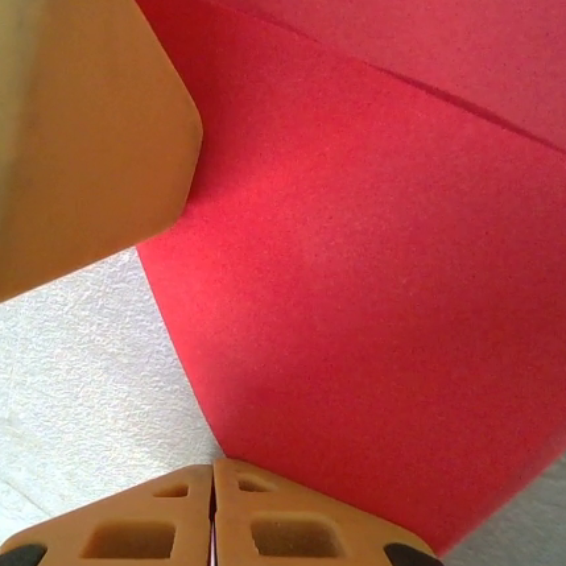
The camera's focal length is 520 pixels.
How far across, left or right, is the red paper located at 388,314 from the jaws? Answer in centimeters. Reply in plain English. Answer: About 2.2 cm to the right.
Homework: given the wrist camera view, must the robot's hand move up or down to point directly at the red paper located at 388,314? Reply in plain English. Answer: The gripper should go up.
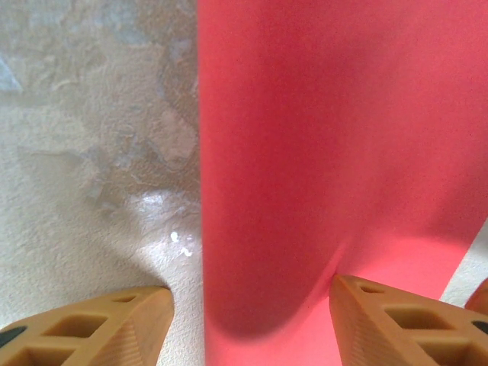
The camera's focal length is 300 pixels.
How far across, left or right, is the red paper located at 328,138 from the jaws? Answer in centimeters. Reply in plain English. Answer: About 1.9 cm to the right.
Homework: given the wrist camera view, must the robot's hand move up or down to point directly at the red paper located at 328,138? Reply in plain English. Answer: The gripper should go up.
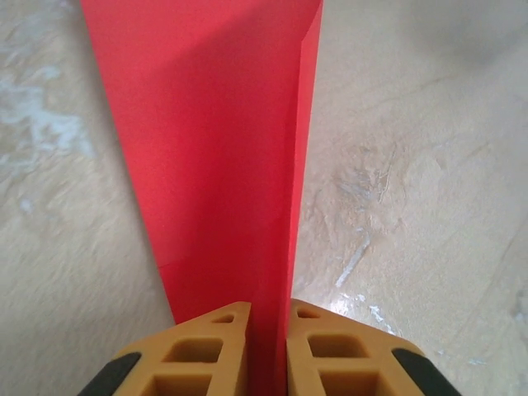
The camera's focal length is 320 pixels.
How far across, left or right, is the paper plane located at 214,124 from the jaws? Answer in centimeters. Reply in plain English. Answer: About 1.5 cm to the left.
Homework: given the wrist camera view, must the robot's hand move up or down to point directly at the paper plane located at 214,124? Reply in plain English. Answer: The gripper should go up.
